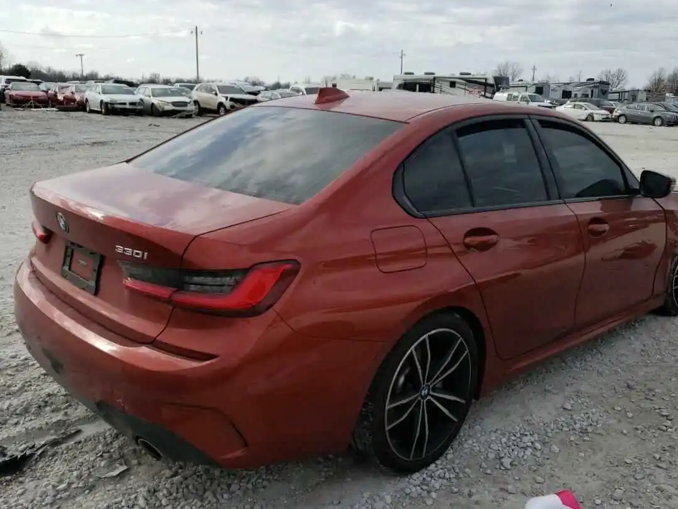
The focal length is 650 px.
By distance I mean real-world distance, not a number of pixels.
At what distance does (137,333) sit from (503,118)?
2.14m

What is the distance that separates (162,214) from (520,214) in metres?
1.73

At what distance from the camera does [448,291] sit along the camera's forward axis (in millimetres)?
2738

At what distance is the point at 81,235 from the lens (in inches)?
102

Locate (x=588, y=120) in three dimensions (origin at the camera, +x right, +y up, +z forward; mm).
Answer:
(15141, 8115, 39034)

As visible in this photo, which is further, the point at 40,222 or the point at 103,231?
the point at 40,222

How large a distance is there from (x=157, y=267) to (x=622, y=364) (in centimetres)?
311

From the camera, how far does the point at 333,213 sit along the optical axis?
249 cm

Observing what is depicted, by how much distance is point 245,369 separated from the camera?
220cm

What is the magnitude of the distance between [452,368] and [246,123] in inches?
64.0

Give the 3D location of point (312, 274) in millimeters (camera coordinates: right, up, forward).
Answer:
(-96, -73, 2343)

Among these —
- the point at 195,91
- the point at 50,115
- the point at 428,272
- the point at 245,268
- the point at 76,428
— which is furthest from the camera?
the point at 195,91

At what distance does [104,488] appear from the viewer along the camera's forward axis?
9.06 ft

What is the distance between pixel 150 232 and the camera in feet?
7.58

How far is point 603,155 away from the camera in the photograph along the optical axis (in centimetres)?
392

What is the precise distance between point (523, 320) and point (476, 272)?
0.53 meters

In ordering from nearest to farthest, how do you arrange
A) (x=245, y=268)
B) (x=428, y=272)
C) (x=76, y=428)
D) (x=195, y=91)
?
1. (x=245, y=268)
2. (x=428, y=272)
3. (x=76, y=428)
4. (x=195, y=91)

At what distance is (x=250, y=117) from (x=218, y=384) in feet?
5.68

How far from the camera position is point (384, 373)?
2.62 m

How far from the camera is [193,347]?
222cm

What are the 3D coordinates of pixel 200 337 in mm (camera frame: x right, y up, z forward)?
(-472, -284, 2221)

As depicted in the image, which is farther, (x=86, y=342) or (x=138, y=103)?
(x=138, y=103)
